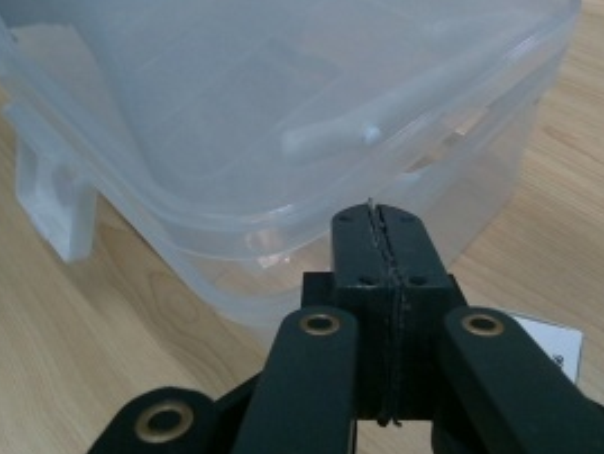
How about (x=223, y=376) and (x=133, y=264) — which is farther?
(x=133, y=264)

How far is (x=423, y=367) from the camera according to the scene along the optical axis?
82 mm

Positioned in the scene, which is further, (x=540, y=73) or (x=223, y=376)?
(x=223, y=376)

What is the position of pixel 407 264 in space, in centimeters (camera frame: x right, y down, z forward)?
(1.9, 0.7, 8.8)

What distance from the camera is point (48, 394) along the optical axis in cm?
26.2

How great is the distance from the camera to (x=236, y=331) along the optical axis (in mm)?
260

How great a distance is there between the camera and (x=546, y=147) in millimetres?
283

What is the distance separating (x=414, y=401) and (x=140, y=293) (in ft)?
0.757

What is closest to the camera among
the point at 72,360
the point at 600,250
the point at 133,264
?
the point at 600,250

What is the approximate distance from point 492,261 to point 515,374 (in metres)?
0.204

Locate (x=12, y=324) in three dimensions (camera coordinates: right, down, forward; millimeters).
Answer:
(-166, 56, 291)

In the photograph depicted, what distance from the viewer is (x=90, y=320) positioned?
0.924ft

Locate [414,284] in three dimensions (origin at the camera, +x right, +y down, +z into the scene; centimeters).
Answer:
(1.9, 1.0, 8.3)

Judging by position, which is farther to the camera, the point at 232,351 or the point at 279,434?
the point at 232,351

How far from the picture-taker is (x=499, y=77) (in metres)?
0.170

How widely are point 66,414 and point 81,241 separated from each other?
0.089 metres

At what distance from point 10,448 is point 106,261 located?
10.5 cm

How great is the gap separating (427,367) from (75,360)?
0.241 m

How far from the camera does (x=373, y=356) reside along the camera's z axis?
0.082 metres

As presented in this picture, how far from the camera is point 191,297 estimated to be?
0.907 ft

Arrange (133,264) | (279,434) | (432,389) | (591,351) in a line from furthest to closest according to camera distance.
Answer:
(133,264) → (591,351) → (432,389) → (279,434)

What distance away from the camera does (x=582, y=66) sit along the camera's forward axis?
1.026 feet

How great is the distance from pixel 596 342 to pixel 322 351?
0.206 meters
